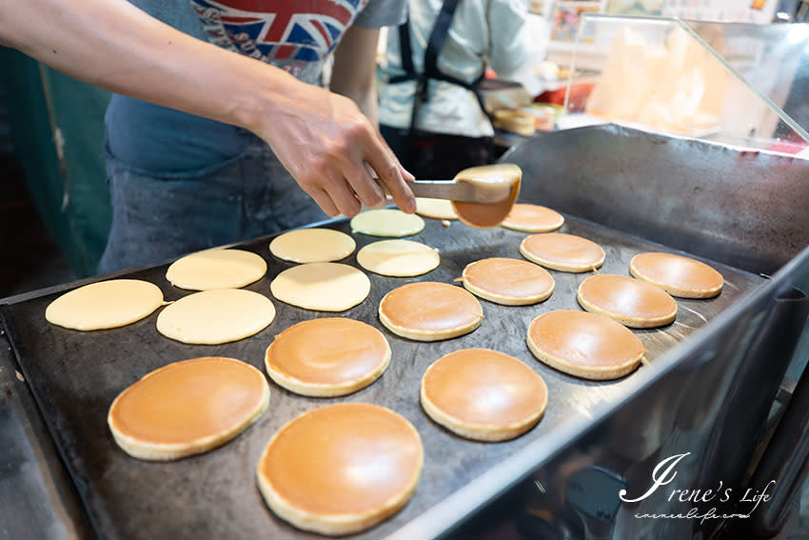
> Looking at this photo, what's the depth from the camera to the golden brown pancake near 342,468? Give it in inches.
~14.9 inches
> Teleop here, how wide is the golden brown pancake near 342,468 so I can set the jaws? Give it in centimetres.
~10.3 centimetres
